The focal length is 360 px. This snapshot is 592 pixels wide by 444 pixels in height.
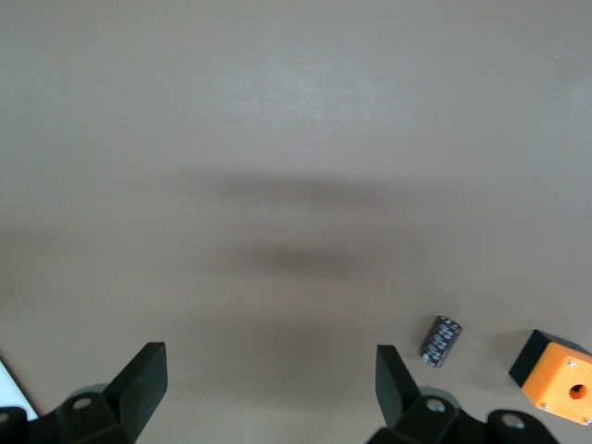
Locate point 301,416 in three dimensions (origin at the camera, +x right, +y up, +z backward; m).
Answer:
(0.004, -0.283, -0.520)

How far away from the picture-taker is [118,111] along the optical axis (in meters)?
0.42

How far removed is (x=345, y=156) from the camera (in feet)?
1.40

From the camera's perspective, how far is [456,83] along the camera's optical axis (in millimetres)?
405

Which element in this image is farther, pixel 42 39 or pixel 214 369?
pixel 214 369

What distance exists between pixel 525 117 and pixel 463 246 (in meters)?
0.17

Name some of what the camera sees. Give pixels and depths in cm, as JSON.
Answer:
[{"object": "small black cylinder", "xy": [441, 340], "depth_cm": 45.6}]

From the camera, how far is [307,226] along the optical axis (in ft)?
1.48

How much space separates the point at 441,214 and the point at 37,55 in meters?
0.51

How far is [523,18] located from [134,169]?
47.6 centimetres

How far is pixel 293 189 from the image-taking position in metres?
0.44

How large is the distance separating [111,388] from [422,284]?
41.5cm

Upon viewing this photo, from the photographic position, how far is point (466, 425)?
102 millimetres

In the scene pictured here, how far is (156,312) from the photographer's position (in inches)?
19.05

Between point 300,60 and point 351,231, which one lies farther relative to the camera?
point 351,231

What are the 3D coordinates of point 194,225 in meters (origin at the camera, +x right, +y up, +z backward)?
(-0.131, -0.002, -0.453)

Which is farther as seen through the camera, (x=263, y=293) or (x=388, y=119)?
(x=263, y=293)

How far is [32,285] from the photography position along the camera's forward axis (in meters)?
0.48
